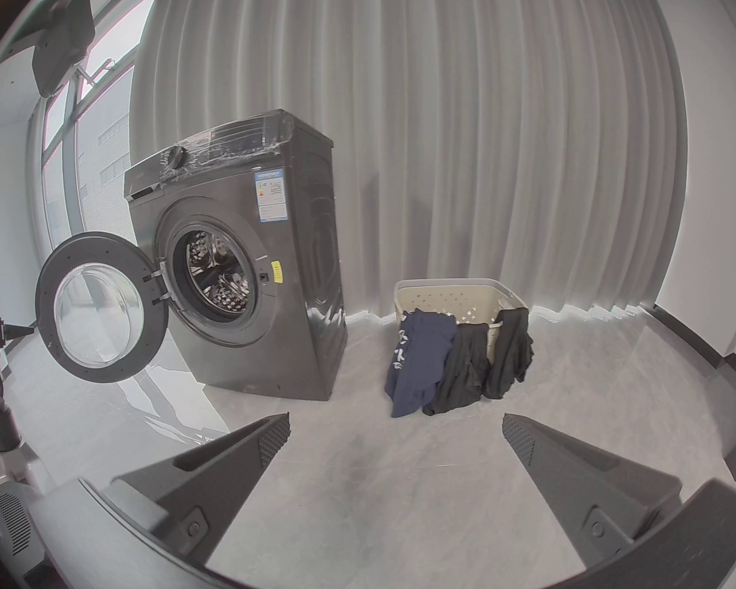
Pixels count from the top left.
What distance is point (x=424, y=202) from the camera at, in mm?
955 millimetres

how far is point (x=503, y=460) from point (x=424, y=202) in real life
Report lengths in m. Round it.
1.00 metres

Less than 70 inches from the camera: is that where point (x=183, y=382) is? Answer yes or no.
yes

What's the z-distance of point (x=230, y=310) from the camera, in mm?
724 millimetres

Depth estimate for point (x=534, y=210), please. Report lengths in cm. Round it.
91 centimetres

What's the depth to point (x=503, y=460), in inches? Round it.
19 inches

